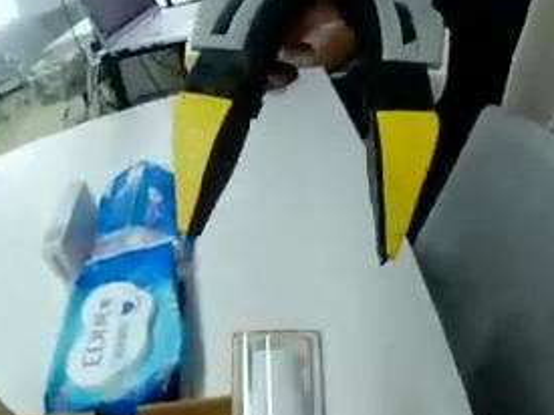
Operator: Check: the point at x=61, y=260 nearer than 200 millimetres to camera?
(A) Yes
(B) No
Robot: (B) No
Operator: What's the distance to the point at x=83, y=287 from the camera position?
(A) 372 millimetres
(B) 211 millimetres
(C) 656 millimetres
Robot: (A) 372 millimetres
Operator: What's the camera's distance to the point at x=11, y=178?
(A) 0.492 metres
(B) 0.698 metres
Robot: (B) 0.698 metres
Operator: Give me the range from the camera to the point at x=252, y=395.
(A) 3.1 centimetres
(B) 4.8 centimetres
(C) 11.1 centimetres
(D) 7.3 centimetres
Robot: (C) 11.1 centimetres
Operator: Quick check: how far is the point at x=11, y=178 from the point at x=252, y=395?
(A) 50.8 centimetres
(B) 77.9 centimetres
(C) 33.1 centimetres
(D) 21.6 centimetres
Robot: (B) 77.9 centimetres
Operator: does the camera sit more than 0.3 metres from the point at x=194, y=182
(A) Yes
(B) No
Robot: (B) No
